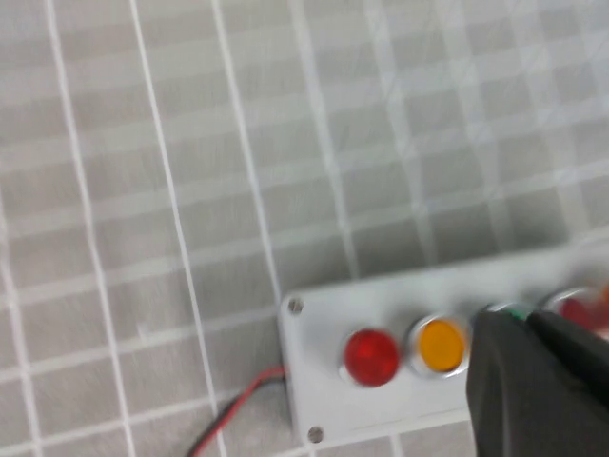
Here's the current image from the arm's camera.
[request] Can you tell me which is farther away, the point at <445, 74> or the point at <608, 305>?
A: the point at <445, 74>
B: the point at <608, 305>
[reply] A
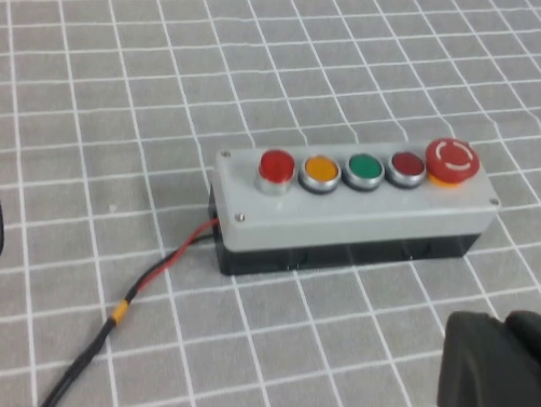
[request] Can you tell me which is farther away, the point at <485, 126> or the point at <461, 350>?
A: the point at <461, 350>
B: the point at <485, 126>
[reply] B
